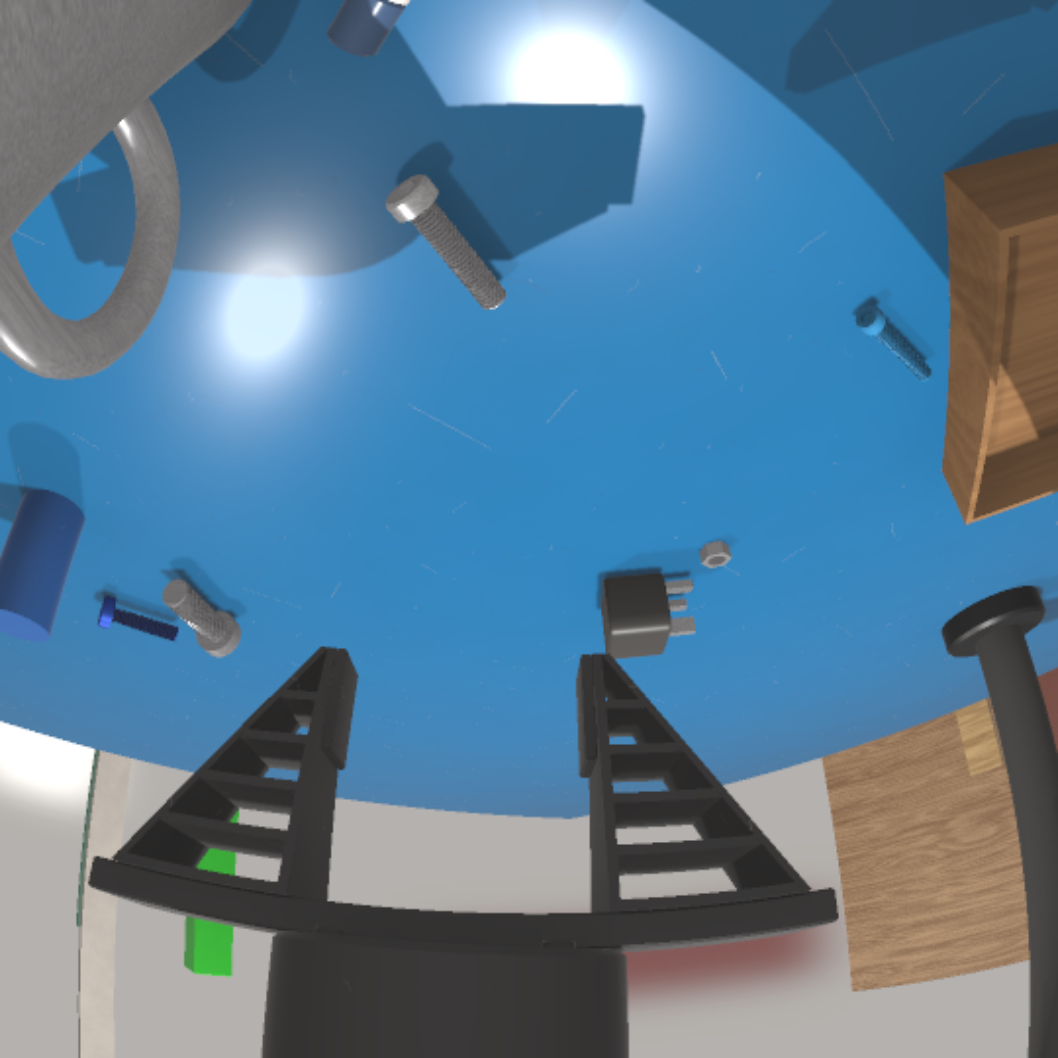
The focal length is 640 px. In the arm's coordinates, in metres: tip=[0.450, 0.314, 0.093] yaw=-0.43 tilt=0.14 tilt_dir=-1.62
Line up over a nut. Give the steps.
Nut: pixel (716, 555)
Where the gripper would land: (466, 321)
Gap right in the image ≈ 0.108 m
Gap up in the image ≈ -0.132 m
Image right, in the arm's axes = (cos(yaw), sin(yaw)) = (cos(-0.43), sin(-0.43)) = (0.909, -0.417)
Image up, in the arm's axes = (-sin(yaw), cos(yaw)) = (0.417, 0.909)
Move = gap right × image right + gap up × image up = 0.108 × (0.909, -0.417) + (-0.132) × (0.417, 0.909) = (0.043, -0.165) m
Goal = tip + move = (0.450, 0.314) + (0.043, -0.165) = (0.493, 0.149) m
Distance to move = √(0.043² + (-0.165)²) = 0.171 m
Lined up to begin with (within 0.02 m)? 0.171 ≥ 0.02, so no
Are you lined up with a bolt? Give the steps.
Bolt: pixel (443, 238)
Where the gripper would land: (466, 321)
Gap right in the image ≈ -0.004 m
Gap up in the image ≈ 0.035 m
Image right, in the arm's axes = (cos(yaw), sin(yaw)) = (cos(-0.43), sin(-0.43)) = (0.909, -0.417)
Image up, in the arm's axes = (-sin(yaw), cos(yaw)) = (0.417, 0.909)
Move = gap right × image right + gap up × image up = -0.004 × (0.909, -0.417) + 0.035 × (0.417, 0.909) = (0.011, 0.033) m
Goal = tip + move = (0.450, 0.314) + (0.011, 0.033) = (0.461, 0.347) m
Distance to move = √(0.011² + 0.033²) = 0.035 m
Lined up (within 0.02 m)? 0.035 ≥ 0.02, so no
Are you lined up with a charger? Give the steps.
Charger: pixel (641, 614)
Where the gripper would land: (466, 321)
Gap right in the image ≈ 0.074 m
Gap up in the image ≈ -0.154 m
Image right, in the arm's axes = (cos(yaw), sin(yaw)) = (cos(-0.43), sin(-0.43)) = (0.909, -0.417)
Image up, in the arm's axes = (-sin(yaw), cos(yaw)) = (0.417, 0.909)
Move = gap right × image right + gap up × image up = 0.074 × (0.909, -0.417) + (-0.154) × (0.417, 0.909) = (0.003, -0.171) m
Goal = tip + move = (0.450, 0.314) + (0.003, -0.171) = (0.453, 0.143) m
Distance to move = √(0.003² + (-0.171)²) = 0.171 m
Lined up (within 0.02 m)? 0.171 ≥ 0.02, so no
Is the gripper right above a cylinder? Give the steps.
Cylinder: pixel (34, 567)
Where the gripper would land: (466, 321)
Gap right in the image ≈ -0.190 m
Gap up in the image ≈ -0.073 m
Image right, in the arm's axes = (cos(yaw), sin(yaw)) = (cos(-0.43), sin(-0.43)) = (0.909, -0.417)
Image up, in the arm's axes = (-sin(yaw), cos(yaw)) = (0.417, 0.909)
Move = gap right × image right + gap up × image up = -0.190 × (0.909, -0.417) + (-0.073) × (0.417, 0.909) = (-0.203, 0.013) m
Goal = tip + move = (0.450, 0.314) + (-0.203, 0.013) = (0.247, 0.327) m
Distance to move = √((-0.203)² + 0.013²) = 0.203 m
Lined up (within 0.02 m)? 0.203 ≥ 0.02, so no
